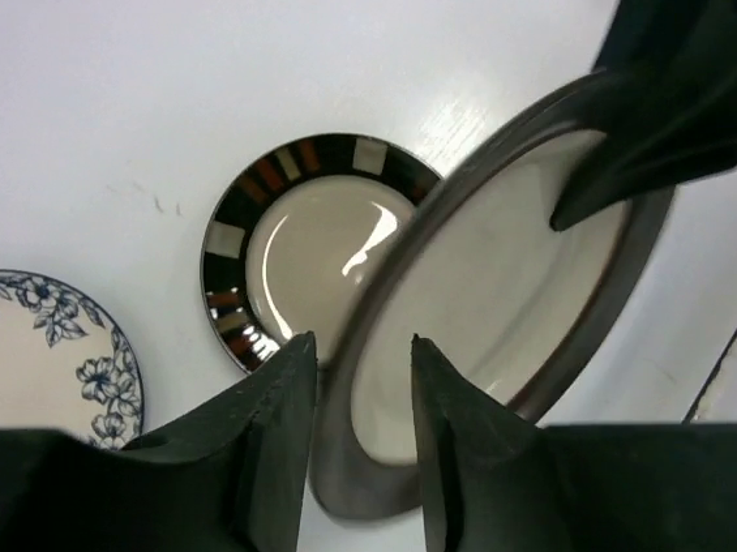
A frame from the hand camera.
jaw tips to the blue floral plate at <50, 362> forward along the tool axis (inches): 5.0
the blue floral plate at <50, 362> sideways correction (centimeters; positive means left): 25.4
